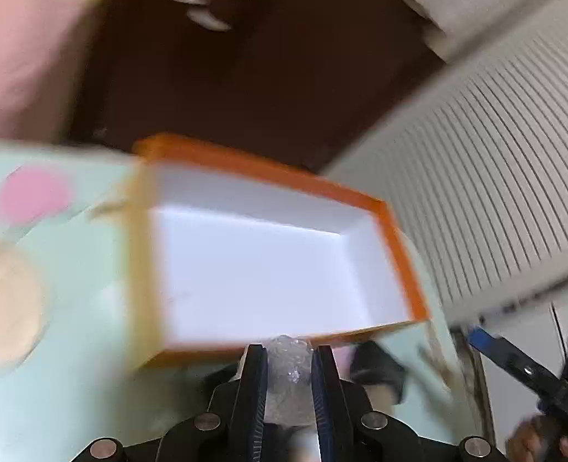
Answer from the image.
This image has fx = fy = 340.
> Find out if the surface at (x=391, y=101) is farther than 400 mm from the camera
yes
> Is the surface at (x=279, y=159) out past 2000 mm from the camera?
no
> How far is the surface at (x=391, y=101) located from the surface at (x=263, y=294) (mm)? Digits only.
833
